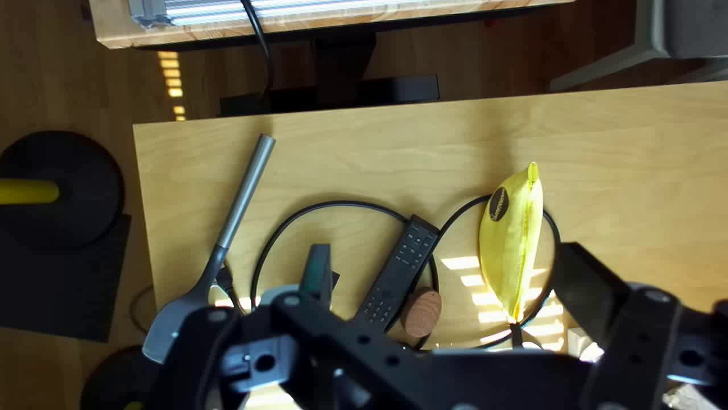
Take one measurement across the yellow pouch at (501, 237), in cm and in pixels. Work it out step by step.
True span: about 8.1 cm
Endpoints: (478, 233), (537, 245)
Span in the image = sqrt((537 - 478)^2 + (245 - 233)^2) = 60 px
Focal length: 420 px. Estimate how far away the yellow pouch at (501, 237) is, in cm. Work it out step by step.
Distance from the camera = focal length * true span / span in the image = 420 * 8.1 / 60 = 56.7 cm
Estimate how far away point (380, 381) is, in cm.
7.9
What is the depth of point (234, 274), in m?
0.57
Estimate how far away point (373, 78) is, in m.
1.41
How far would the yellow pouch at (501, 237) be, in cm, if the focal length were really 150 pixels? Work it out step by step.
Distance from the camera = focal length * true span / span in the image = 150 * 8.1 / 60 = 20.2 cm
